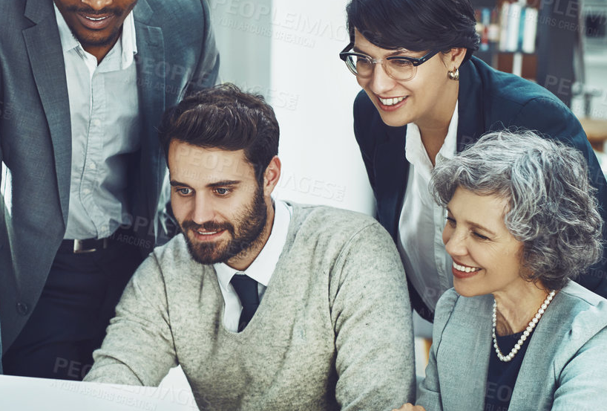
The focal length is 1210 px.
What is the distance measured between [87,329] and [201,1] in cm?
74

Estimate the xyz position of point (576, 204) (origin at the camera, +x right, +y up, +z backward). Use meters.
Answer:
(0.41, 0.00, -1.87)

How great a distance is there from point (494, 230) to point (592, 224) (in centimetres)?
16

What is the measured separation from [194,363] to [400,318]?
0.37 metres

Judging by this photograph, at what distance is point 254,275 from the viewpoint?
6.91 ft

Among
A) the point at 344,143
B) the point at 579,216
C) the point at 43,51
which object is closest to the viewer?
the point at 579,216

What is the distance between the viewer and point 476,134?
6.95 feet

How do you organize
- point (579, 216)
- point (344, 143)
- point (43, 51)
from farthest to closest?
point (344, 143)
point (43, 51)
point (579, 216)

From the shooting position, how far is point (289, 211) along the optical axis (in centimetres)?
219

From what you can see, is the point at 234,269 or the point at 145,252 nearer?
the point at 234,269

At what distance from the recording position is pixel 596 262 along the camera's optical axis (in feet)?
6.53

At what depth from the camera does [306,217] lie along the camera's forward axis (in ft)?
7.14

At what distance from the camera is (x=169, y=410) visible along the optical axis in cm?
134

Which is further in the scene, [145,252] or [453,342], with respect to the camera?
[145,252]

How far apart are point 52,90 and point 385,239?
26.7 inches

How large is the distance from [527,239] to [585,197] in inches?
5.4

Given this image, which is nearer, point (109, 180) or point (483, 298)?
point (483, 298)

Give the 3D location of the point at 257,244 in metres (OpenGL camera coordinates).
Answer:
(-0.08, -0.07, -2.13)

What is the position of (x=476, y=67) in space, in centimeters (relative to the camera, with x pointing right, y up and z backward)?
(30, 24, -217)

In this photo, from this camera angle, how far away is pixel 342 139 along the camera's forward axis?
4.83 meters

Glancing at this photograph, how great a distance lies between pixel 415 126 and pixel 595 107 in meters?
6.77

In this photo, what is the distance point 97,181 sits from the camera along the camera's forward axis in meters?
2.38

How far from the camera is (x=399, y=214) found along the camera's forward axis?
233cm
